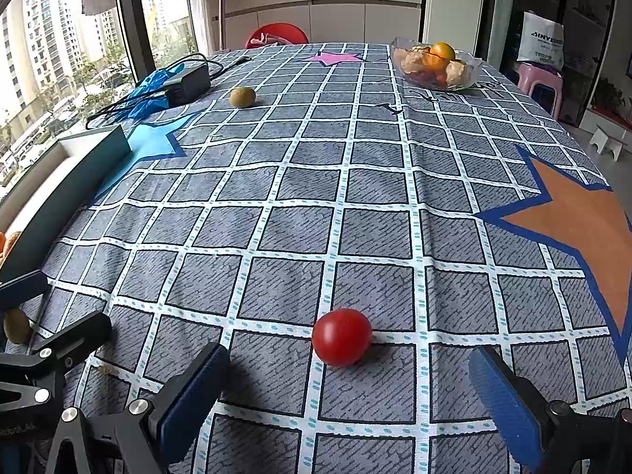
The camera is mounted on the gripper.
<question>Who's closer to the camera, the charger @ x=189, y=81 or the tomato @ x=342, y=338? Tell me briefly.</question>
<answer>The tomato, I think.</answer>
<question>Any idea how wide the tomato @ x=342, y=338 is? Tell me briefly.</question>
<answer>The tomato @ x=342, y=338: about 2cm.</answer>
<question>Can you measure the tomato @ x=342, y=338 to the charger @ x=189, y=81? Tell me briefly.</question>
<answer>About 39cm apart.</answer>
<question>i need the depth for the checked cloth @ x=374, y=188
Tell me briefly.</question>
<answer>It's roughly 17cm from the lens.</answer>
